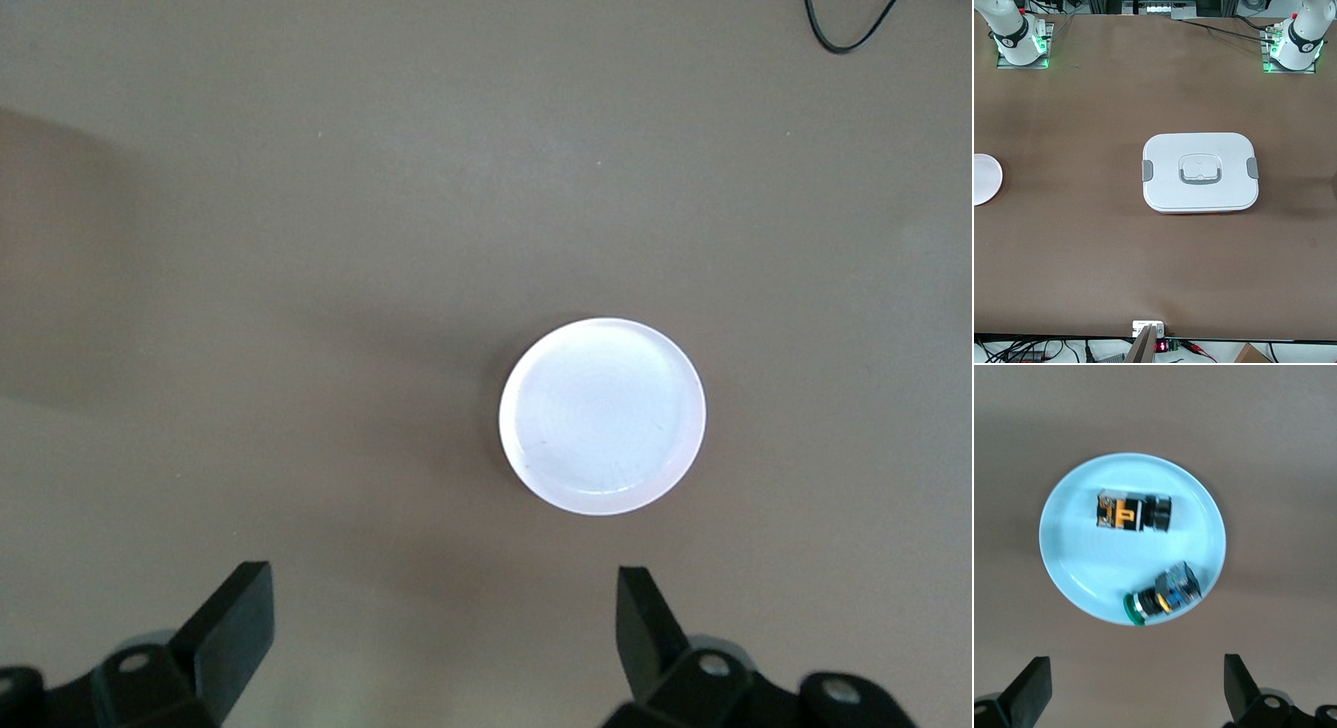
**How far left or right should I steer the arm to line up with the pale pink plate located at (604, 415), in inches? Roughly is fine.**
right: 5

